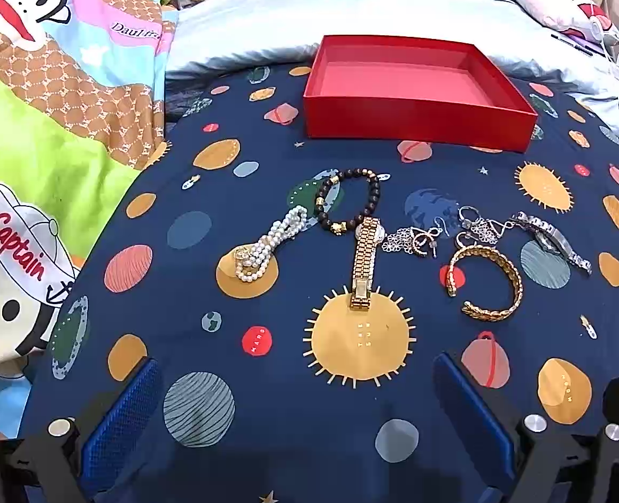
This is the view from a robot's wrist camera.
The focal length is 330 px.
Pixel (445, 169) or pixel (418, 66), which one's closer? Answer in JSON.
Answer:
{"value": "pixel (445, 169)"}
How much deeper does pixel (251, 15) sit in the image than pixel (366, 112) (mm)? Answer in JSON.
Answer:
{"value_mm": 322}
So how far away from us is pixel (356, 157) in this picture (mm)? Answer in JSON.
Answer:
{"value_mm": 302}
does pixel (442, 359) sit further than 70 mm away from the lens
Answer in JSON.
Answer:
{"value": true}
